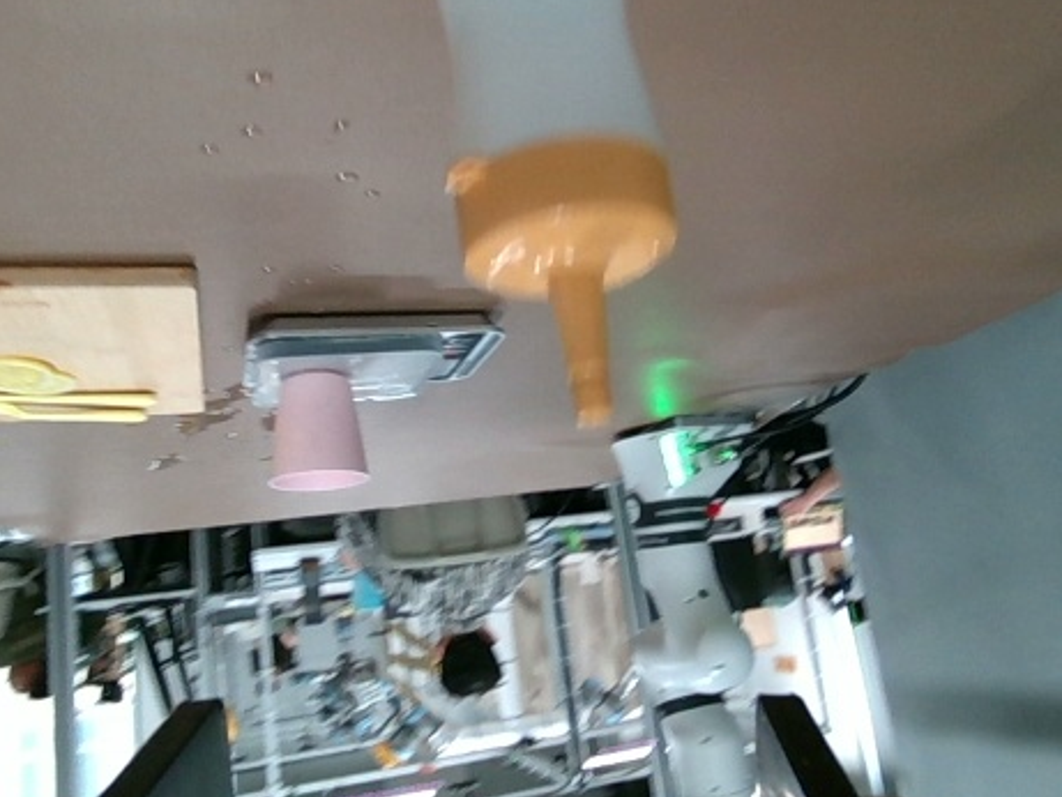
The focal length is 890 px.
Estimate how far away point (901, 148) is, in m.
0.553
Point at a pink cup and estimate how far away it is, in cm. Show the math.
Pixel: (314, 445)
Endpoints: (320, 372), (320, 489)
Span in pixels = 489 - 372 = 117 px
True span: about 9.2 cm
Distance from the camera = focal length * true span / span in pixels = 890 * 9.2 / 117 = 70.0 cm
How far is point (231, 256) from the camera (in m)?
0.570
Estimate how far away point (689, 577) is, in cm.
131.8
